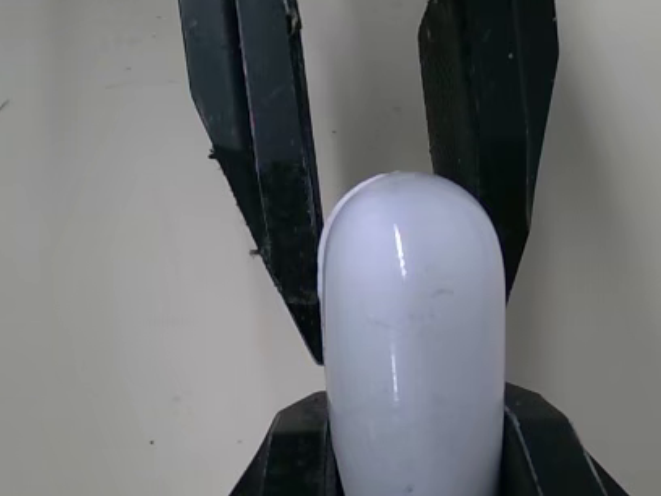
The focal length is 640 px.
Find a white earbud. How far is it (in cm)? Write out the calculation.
Location: (409, 258)
Opposite edges: (328, 385), (503, 385)
Size in pixels = 503 - 328 = 175 px
Real size: about 2.0 cm
Depth = focal length * real size / size in pixels = 640 * 2.0 / 175 = 7.3 cm
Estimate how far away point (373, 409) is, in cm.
6.8
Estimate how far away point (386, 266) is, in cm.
6.7
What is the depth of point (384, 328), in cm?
6.7
